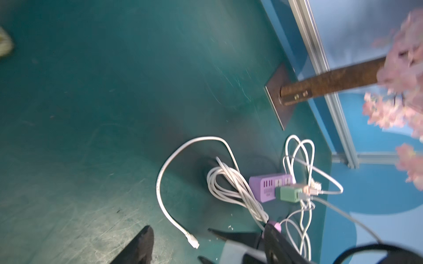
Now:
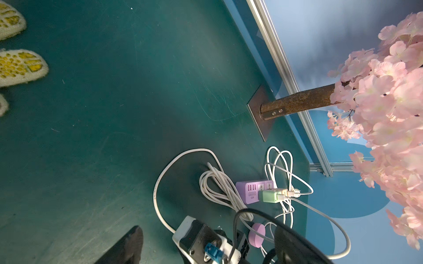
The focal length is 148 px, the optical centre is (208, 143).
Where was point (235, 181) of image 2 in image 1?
[249, 176]
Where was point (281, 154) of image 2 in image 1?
[302, 144]
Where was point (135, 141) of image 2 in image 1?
[130, 133]
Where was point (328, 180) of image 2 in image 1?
[354, 173]
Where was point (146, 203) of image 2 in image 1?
[146, 205]
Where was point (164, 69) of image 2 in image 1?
[163, 44]
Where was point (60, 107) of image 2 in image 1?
[33, 94]
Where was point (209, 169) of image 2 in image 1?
[218, 164]
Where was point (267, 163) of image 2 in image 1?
[285, 155]
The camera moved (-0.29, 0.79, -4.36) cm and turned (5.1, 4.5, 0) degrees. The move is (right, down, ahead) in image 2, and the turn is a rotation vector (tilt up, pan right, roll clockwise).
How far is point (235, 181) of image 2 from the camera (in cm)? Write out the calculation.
In image 1: (249, 176)
Lens distortion: small
Without the rotation = (249, 176) rotated by (-5.1, -4.5, 0) degrees = (238, 189)
Parallax in y = 189 − 181 = 8 px, too small to triangulate
Depth by eye ≈ 37.8 cm
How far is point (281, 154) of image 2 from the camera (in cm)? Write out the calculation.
In image 1: (302, 144)
Lens distortion: small
Without the rotation = (302, 144) rotated by (-5.1, -4.5, 0) degrees = (287, 157)
Parallax in x = 287 − 281 = 6 px, too small to triangulate
Depth by eye ≈ 58.5 cm
